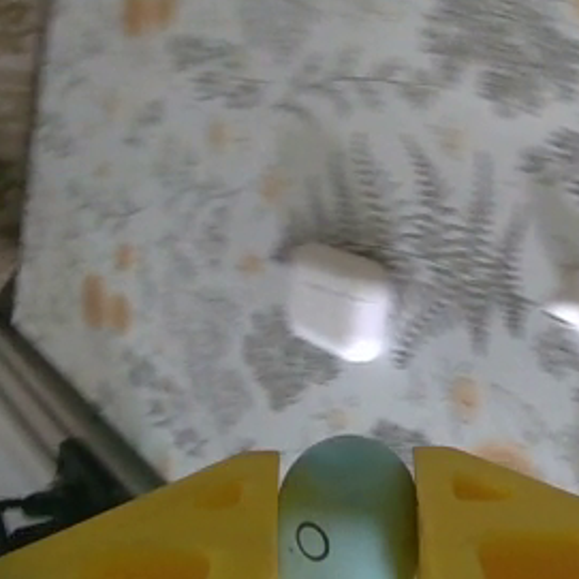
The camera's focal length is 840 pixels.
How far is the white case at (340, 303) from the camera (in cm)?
36.2
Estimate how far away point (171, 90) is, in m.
0.514
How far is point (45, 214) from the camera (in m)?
0.660
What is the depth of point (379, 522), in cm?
8.3
